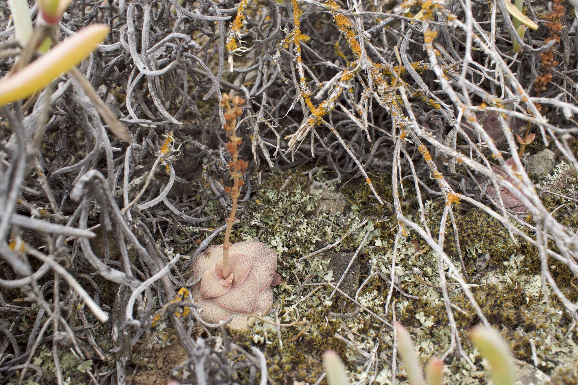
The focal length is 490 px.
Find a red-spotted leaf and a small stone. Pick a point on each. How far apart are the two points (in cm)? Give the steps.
Red-spotted leaf: pixel (504, 191), depth ≈ 28.2 cm
Small stone: pixel (340, 268), depth ≈ 26.7 cm
Gap in the image plane ≈ 10.4 cm
Depth gap = 28.2 - 26.7 = 1.5 cm
Distance = √(gap in the image plane² + depth gap²) = √(10.4² + 1.5²) = 10.5 cm
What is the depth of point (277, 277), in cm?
26.0
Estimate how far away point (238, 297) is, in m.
0.249
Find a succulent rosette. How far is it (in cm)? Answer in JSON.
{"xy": [237, 283], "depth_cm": 25.3}
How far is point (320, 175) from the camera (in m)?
0.300
